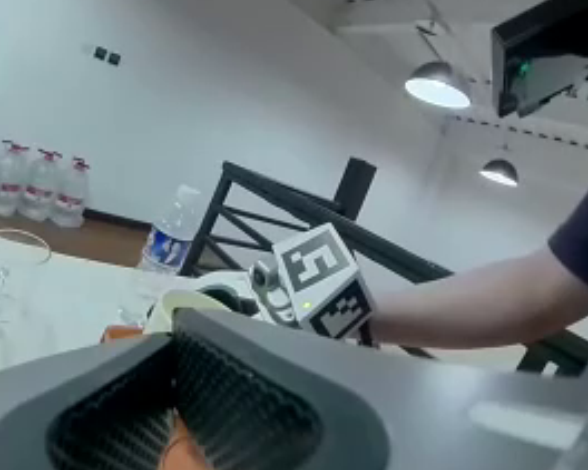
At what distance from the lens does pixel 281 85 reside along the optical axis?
3.136 m

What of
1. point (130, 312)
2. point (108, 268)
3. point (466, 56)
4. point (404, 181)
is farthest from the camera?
point (404, 181)

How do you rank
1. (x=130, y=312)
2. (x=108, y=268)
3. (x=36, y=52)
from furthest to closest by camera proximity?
(x=36, y=52), (x=108, y=268), (x=130, y=312)

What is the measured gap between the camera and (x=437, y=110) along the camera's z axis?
520.9cm

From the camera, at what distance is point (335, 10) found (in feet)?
10.537

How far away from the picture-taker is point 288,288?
0.297 metres

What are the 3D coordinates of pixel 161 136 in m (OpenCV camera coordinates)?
(-1.070, -0.803, 2.561)

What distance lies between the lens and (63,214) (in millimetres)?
2094

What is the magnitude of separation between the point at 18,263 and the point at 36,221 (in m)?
2.244

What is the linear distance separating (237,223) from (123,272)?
1.004 metres

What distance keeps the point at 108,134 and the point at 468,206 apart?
16.616 feet

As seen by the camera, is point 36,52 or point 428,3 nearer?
point 36,52

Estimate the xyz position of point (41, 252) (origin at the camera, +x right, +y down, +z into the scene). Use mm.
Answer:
(-301, 37, 339)

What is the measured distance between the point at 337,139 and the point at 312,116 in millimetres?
492

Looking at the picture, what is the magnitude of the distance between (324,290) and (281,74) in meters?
3.219

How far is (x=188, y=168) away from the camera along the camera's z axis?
2.842 m

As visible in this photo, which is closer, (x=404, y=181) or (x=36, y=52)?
(x=36, y=52)

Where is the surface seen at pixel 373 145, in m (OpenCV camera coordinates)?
(1.038, -1.091, 4.396)

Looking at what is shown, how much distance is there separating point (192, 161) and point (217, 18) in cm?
129.2

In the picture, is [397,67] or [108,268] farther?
[397,67]

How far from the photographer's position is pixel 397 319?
1.204ft

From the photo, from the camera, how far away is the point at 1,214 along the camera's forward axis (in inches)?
66.90

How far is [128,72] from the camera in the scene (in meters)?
2.154
